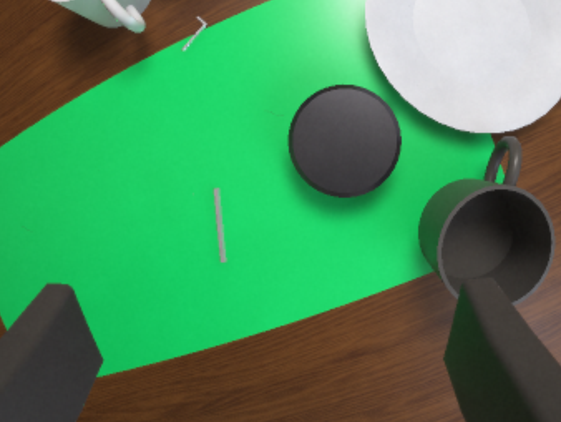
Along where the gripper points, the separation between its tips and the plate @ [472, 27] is 29.0 centimeters.
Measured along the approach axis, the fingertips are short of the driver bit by 24.6 centimeters.
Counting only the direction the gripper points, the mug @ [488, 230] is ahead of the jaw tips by 22.6 centimeters.
